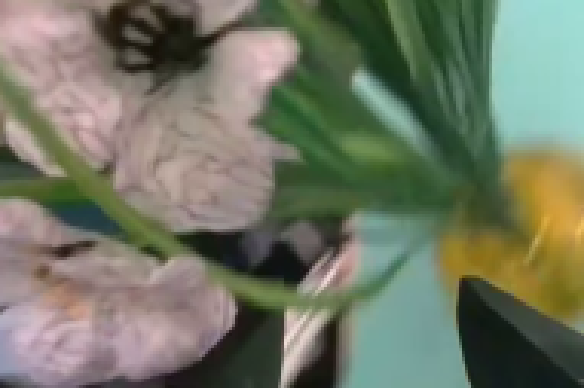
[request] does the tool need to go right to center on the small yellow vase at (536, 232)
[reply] Yes.
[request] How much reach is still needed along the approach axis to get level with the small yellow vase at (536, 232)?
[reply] 6.5 centimeters.
